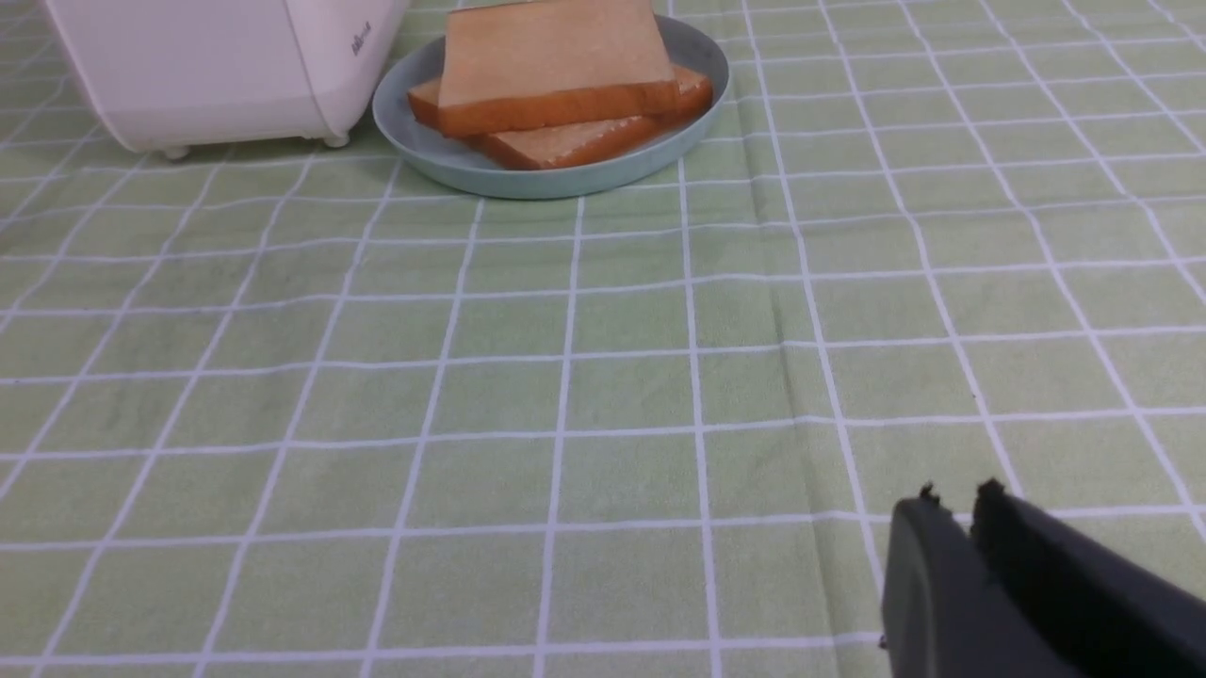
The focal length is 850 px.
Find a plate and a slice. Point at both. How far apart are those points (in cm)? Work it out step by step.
Plate: pixel (437, 156), depth ≈ 43.5 cm
Slice: pixel (554, 62), depth ≈ 44.1 cm
Gap in the image plane ≈ 7.7 cm
Depth gap = 44.1 - 43.5 = 0.6 cm
Straight-line distance = √(gap in the image plane² + depth gap²) = √(7.7² + 0.6²) = 7.7 cm
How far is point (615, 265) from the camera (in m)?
0.367
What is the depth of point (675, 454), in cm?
28.5
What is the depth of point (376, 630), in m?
0.246
